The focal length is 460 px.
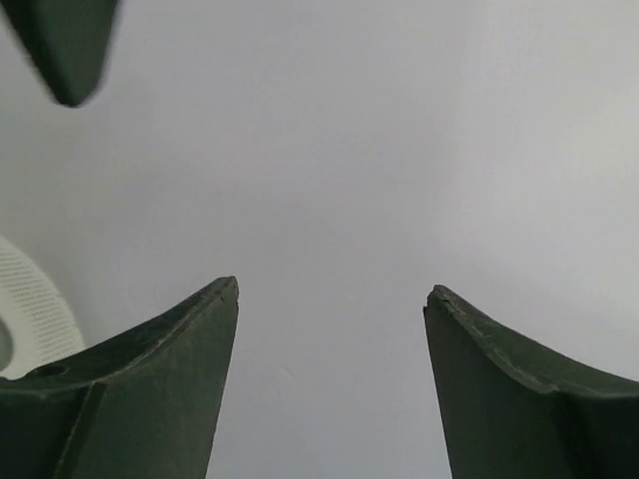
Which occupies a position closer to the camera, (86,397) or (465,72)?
(86,397)

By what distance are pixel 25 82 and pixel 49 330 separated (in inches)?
9.84

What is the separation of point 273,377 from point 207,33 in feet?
1.076

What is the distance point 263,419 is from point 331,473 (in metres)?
0.077

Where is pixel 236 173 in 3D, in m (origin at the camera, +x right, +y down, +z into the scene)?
(-0.076, -0.061, 0.428)

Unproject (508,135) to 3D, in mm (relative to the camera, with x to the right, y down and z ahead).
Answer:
(171, -94, 406)

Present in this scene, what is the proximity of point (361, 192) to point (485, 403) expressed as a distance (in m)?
0.337

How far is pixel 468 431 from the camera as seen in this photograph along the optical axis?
9.9 centimetres

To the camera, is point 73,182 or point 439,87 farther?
point 73,182

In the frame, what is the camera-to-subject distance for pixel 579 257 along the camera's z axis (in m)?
0.395

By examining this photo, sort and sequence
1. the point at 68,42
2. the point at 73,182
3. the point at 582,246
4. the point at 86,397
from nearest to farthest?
the point at 86,397 < the point at 68,42 < the point at 582,246 < the point at 73,182

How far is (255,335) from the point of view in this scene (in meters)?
0.420

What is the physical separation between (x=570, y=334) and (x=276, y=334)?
0.855ft

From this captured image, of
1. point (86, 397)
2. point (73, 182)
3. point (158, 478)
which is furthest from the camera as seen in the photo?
point (73, 182)

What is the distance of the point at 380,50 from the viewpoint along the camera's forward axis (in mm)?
420

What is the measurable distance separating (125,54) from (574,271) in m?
0.463

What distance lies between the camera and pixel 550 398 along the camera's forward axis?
6.1 cm

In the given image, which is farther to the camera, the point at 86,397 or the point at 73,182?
the point at 73,182

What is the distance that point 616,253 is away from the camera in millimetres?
392

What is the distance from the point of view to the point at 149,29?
0.442m

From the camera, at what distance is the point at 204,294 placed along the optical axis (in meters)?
0.130

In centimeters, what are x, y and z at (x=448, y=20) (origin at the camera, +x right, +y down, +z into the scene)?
(12.0, -20.2, 41.5)

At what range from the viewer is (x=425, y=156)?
41.2 cm
